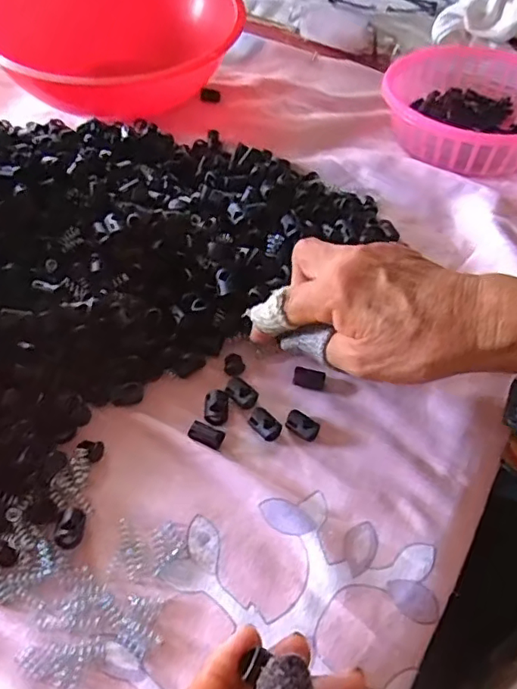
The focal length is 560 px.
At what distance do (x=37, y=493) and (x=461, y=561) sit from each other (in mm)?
224

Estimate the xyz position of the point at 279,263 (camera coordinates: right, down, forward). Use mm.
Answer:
(15, -55, 390)

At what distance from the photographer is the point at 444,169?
506 mm

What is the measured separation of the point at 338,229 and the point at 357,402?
0.130 metres

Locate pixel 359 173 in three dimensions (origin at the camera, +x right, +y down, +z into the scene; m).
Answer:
(0.089, -0.148, 0.500)

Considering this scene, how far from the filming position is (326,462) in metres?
0.317

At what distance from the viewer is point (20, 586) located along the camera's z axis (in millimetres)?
264

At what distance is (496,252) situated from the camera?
42.5cm

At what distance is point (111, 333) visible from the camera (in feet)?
1.112

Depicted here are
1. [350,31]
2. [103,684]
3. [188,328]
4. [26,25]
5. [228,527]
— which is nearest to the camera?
[103,684]

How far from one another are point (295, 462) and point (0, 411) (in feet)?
0.537

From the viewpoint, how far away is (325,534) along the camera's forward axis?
11.19 inches

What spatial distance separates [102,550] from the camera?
0.278 m

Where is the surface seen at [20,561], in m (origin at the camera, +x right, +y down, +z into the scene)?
(-0.118, 0.108, 0.271)

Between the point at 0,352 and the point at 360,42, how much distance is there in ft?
1.973

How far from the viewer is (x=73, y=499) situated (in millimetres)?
294

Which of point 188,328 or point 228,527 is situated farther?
point 188,328

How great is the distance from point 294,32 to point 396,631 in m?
0.696

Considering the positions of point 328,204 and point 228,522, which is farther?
point 328,204

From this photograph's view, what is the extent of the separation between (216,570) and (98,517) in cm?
6.8

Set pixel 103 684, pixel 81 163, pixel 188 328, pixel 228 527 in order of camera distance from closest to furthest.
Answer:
pixel 103 684, pixel 228 527, pixel 188 328, pixel 81 163

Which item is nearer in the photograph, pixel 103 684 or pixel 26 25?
pixel 103 684

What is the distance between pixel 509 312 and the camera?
0.909 ft
